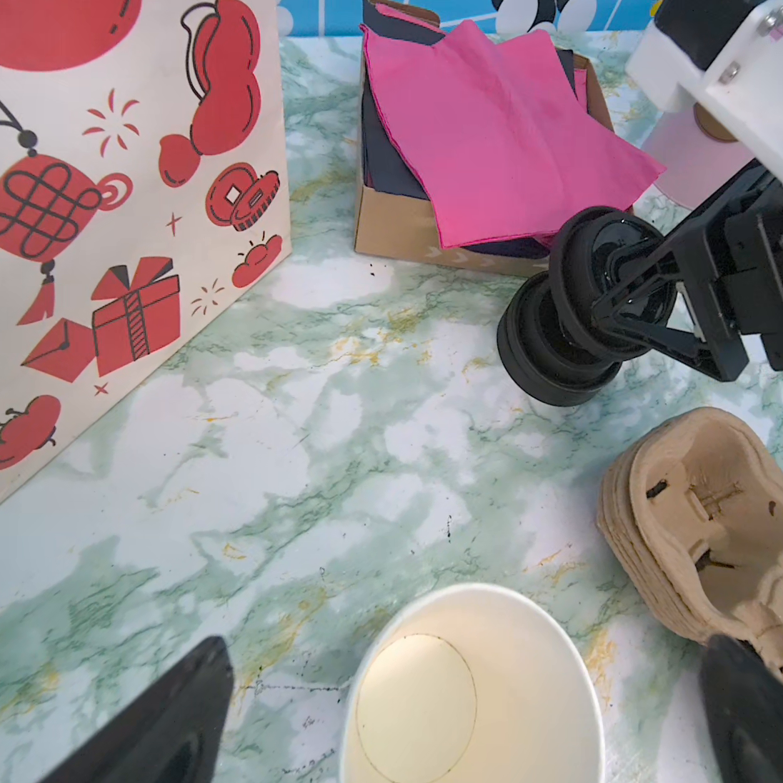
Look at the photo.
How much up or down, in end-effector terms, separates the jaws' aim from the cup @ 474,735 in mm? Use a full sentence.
On the wrist cam picture, the cup @ 474,735 is away from where the fingers aim, vertically, by 172 mm down.
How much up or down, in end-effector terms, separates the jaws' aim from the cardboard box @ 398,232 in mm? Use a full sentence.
On the wrist cam picture, the cardboard box @ 398,232 is away from where the fingers aim, vertically, by 26 mm up.
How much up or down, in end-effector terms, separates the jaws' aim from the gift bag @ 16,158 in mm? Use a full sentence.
On the wrist cam picture, the gift bag is away from where the fingers aim, vertically, by 79 mm up.
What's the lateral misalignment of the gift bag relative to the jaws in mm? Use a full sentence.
I need to move sideways to line up with the gift bag, and the move is 142 mm to the left.
